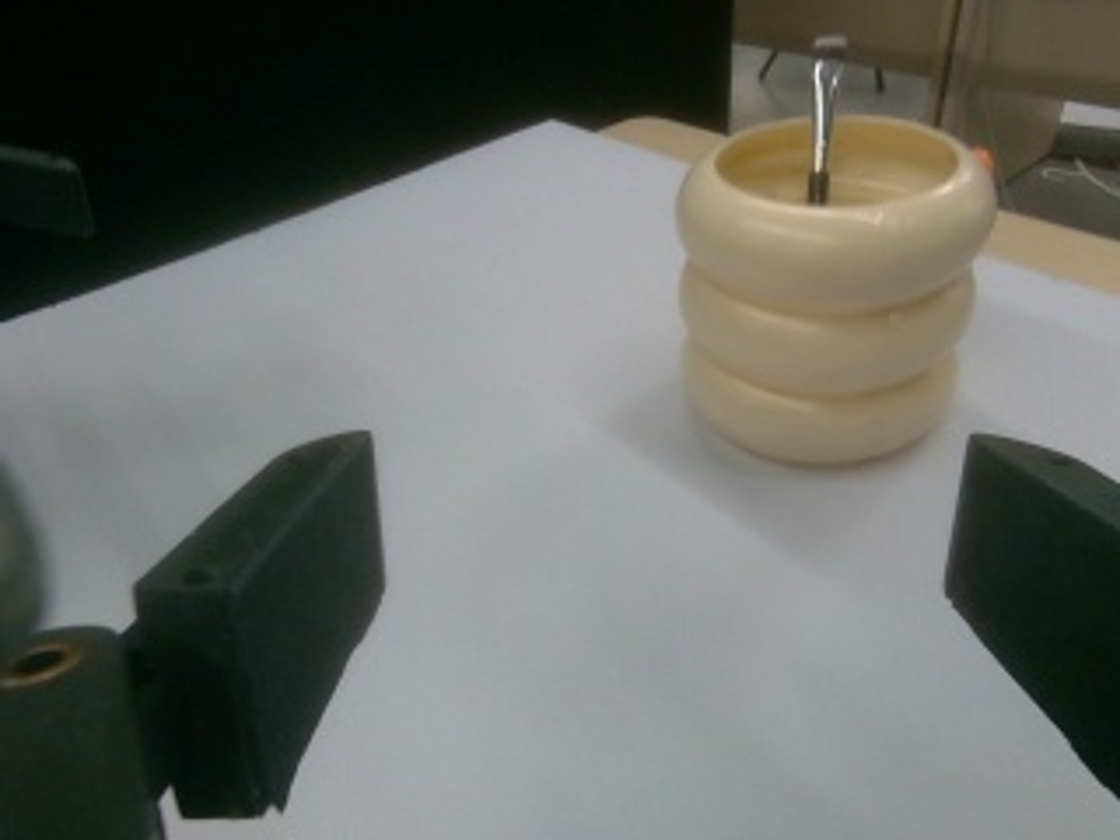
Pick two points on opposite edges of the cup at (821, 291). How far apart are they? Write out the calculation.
Physical span ≈ 9.5 cm
Opposite edges: (680, 297), (970, 285)
Span in pixels = √((970 − 680)² + (297 − 285)²) = 290 px
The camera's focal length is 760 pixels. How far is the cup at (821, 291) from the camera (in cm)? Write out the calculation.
Distance from the camera = focal length × physical span / span in pixels = 760 × 9.5 / 290 = 24.9 cm
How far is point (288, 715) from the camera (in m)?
0.071
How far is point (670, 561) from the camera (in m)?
0.256
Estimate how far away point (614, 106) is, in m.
1.182
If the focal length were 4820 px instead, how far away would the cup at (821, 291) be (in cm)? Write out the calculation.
Distance from the camera = focal length × physical span / span in pixels = 4820 × 9.5 / 290 = 157.9 cm
